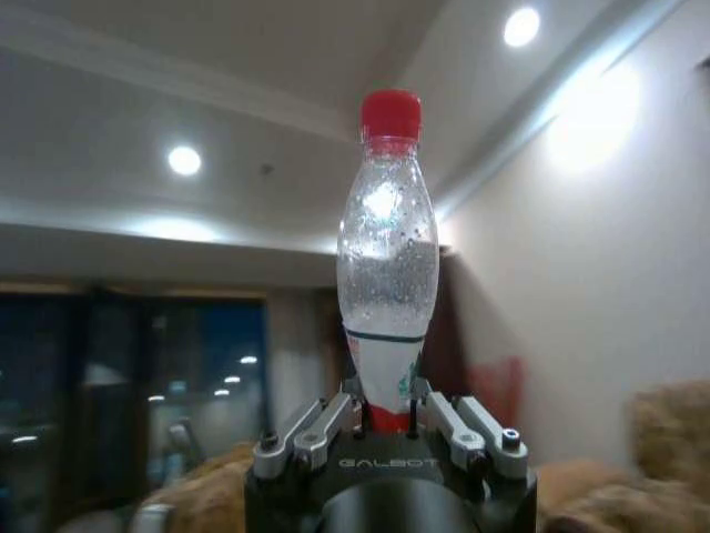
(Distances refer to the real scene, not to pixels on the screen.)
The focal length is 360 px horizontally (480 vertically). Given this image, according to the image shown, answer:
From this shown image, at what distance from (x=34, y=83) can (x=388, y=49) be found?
1.865 meters

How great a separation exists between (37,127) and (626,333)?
3451 millimetres

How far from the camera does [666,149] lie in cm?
186.2

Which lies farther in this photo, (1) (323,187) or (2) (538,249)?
(1) (323,187)

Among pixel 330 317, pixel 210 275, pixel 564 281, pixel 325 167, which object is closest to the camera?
pixel 564 281

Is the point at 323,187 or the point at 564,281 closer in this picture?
the point at 564,281

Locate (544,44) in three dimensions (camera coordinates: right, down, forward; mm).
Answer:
(1145, -1050, 2189)

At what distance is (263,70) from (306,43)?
0.307 metres

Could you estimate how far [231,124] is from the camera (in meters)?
2.239

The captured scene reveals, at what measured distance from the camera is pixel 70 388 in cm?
293.1

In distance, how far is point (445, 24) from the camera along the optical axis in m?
1.905

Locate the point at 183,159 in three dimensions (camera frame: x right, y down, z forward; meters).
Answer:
(-1.173, -0.578, 2.424)

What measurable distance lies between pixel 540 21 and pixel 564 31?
0.743 feet

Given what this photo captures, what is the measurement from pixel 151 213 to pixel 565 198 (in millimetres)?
2949

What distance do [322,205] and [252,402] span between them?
1704 mm

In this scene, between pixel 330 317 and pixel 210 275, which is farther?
pixel 330 317

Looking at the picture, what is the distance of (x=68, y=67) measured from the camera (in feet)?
5.941

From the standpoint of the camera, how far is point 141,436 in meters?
3.117

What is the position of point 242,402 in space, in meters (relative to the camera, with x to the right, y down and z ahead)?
(-1.163, 0.977, 3.640)

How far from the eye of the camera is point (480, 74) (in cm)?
230.7

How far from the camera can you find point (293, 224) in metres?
3.261

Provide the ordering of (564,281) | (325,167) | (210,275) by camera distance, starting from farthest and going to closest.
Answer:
(210,275) → (325,167) → (564,281)

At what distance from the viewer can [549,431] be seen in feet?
7.754
